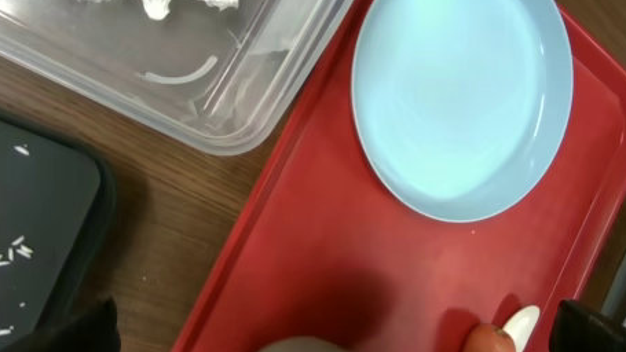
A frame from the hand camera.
Question: Does the surface at (x=610, y=281) appear closer to the camera than the surface at (x=317, y=114) in this picture? (Y/N)
Answer: N.

Question: What's the depth of the surface at (x=446, y=7) in this frame?
Answer: About 29.7cm.

Question: Distance from camera to the surface at (x=4, y=140): does it exceed 13cm? (Y/N)
Answer: Y.

